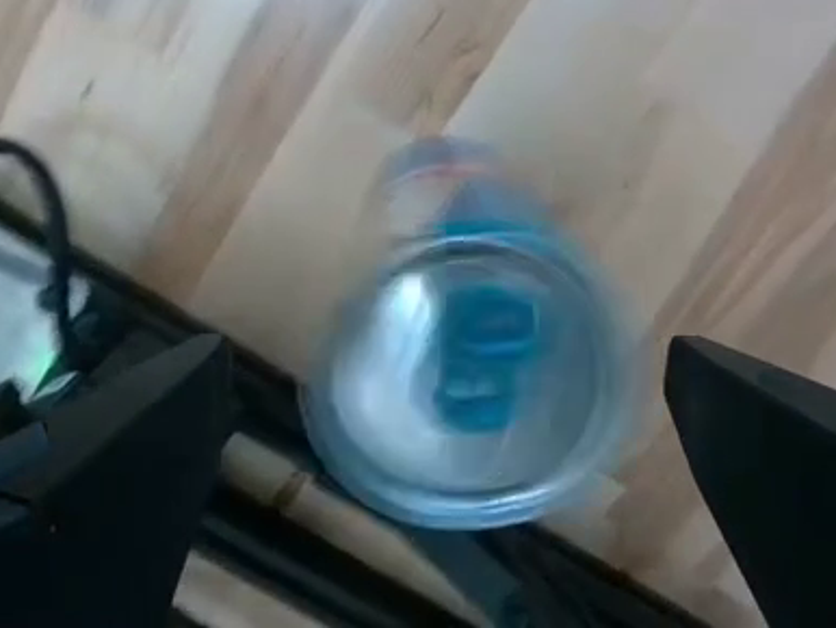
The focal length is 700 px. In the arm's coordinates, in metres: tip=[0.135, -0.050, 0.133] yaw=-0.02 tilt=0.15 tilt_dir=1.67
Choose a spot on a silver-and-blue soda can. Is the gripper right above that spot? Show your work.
Silver-and-blue soda can: at (466, 393)
Spot straight below the gripper: (447, 359)
Offset right in the picture ≈ 0.003 m
Offset up in the picture ≈ -0.006 m
Picture right, in the arm's axes = (cos(yaw), sin(yaw)) = (cos(-0.02), sin(-0.02)) = (1.000, -0.020)
Picture up, in the arm's axes = (-sin(yaw), cos(yaw)) = (0.020, 1.000)
Move = offset right × picture right + offset up × picture up = 0.003 × (1.000, -0.020) + (-0.006) × (0.020, 1.000) = (0.003, -0.006) m
Target = tip + move = (0.135, -0.050) + (0.003, -0.006) = (0.138, -0.056) m
Distance to move = √(0.003² + (-0.006)²) = 0.007 m
Lined up (within 0.02 m)? 0.007 < 0.02, so yes
